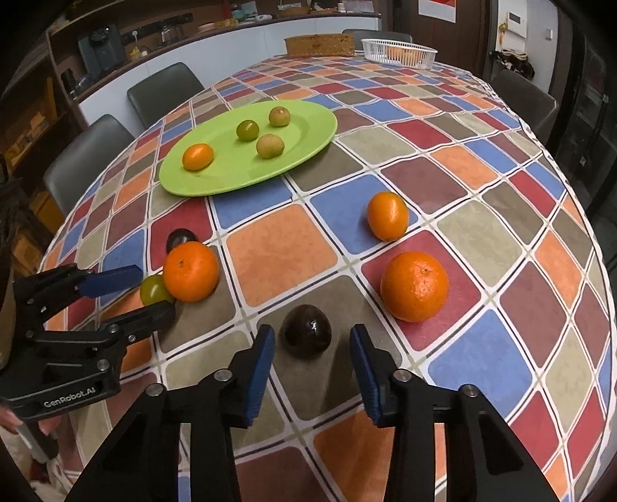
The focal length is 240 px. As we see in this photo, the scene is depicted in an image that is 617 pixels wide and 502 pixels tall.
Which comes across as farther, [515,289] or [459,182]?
[459,182]

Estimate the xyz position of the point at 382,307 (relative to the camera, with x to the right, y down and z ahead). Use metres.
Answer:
(0.043, 0.025, 0.140)

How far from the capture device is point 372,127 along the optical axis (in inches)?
10.14

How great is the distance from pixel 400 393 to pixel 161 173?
29.9cm

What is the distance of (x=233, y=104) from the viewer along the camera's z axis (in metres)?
0.371

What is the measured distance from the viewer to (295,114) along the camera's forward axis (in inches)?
10.60

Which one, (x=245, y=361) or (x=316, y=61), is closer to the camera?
(x=245, y=361)

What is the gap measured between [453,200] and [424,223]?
0.047m

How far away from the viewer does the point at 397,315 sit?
0.402 feet

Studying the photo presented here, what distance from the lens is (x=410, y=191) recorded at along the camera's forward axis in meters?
0.191

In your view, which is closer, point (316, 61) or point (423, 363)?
point (423, 363)

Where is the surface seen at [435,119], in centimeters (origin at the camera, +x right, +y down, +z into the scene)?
(18.4, -21.7, 27.1)

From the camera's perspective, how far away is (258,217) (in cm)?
18.9

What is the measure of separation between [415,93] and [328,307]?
0.453 metres

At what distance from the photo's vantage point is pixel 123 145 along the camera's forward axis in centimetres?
58.1

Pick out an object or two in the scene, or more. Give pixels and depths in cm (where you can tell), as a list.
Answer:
- woven box [319,44]
- white basket [399,50]
- green plate [309,139]: 22.4 cm
- dark fruit [307,335]: 11.6 cm

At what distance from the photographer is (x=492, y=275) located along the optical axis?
14.1 centimetres

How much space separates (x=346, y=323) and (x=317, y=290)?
0.029 metres
